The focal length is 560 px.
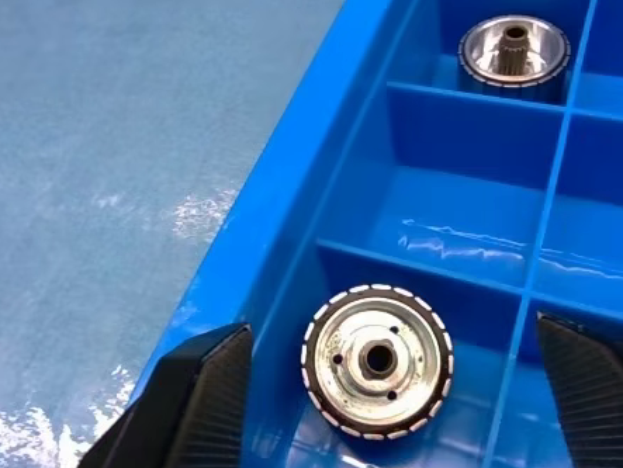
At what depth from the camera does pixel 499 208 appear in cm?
21.1

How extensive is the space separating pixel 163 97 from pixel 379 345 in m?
0.20

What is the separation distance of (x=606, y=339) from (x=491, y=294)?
0.256ft

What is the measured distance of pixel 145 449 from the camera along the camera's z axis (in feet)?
0.22

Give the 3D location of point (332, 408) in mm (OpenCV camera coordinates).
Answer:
(6, 47, 148)

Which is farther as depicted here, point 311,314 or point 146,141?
point 146,141

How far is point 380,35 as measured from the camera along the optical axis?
17.9 centimetres

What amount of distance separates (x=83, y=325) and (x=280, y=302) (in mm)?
110

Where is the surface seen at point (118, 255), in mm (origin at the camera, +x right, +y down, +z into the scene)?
(-82, 9, 242)

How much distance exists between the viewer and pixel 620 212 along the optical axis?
200mm

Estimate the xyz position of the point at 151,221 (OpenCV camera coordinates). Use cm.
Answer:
(-7.0, -0.5, 24.9)

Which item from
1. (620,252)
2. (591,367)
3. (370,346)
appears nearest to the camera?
(591,367)

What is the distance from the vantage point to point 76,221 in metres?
0.26

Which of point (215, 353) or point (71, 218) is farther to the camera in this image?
point (71, 218)

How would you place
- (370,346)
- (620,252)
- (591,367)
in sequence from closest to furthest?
(591,367), (370,346), (620,252)

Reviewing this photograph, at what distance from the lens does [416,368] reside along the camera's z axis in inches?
5.90

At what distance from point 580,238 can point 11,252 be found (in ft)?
0.78

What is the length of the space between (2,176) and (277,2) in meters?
0.17

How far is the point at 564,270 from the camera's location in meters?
0.19

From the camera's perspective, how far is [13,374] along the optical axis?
21.9 centimetres

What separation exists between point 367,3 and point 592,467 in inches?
5.99

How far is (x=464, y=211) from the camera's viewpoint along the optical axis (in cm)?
21.3

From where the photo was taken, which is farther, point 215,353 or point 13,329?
point 13,329
